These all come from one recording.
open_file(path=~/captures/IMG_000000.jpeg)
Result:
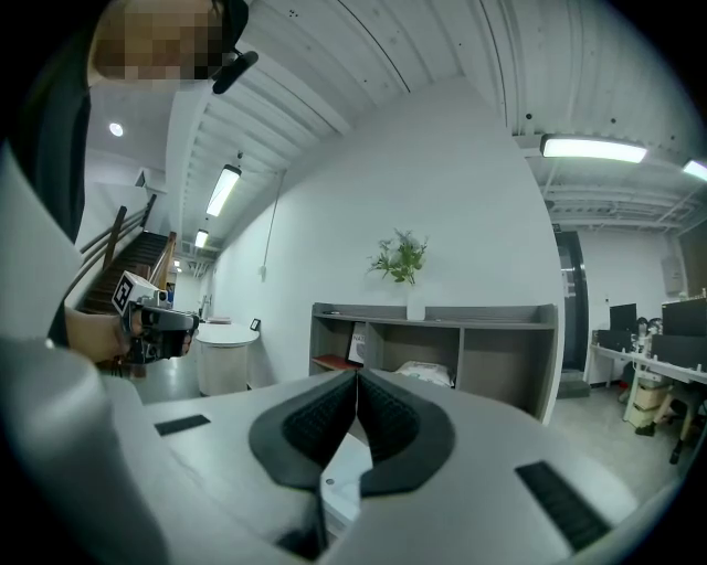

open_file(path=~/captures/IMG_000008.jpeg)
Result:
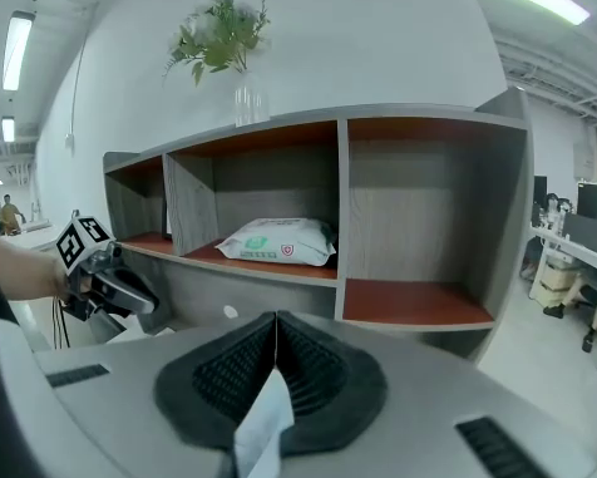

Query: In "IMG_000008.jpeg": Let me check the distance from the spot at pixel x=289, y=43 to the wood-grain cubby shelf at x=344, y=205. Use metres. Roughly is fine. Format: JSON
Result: {"value_m": 0.4}
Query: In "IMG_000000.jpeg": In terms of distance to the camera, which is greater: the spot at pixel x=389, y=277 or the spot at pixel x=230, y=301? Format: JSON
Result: {"value": "spot at pixel x=230, y=301"}
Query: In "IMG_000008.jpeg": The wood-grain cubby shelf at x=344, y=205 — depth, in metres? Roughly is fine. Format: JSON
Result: {"value_m": 0.2}
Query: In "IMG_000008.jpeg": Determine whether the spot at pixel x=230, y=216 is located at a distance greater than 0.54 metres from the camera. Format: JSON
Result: {"value": false}
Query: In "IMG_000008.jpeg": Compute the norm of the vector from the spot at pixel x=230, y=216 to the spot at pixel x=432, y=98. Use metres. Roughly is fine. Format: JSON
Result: {"value_m": 0.5}
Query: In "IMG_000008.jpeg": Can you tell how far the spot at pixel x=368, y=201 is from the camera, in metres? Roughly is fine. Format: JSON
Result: {"value_m": 0.3}
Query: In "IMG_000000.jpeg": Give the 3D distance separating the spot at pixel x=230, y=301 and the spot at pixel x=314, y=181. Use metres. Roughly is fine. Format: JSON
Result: {"value_m": 2.1}
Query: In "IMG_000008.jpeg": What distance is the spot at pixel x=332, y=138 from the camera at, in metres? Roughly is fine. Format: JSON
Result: {"value_m": 0.3}
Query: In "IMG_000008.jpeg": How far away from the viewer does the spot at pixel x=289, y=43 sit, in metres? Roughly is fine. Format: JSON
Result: {"value_m": 0.3}
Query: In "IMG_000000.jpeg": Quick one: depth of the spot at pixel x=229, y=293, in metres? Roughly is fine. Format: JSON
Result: {"value_m": 2.3}
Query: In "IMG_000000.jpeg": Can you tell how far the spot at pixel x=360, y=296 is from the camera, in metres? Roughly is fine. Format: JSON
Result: {"value_m": 0.8}
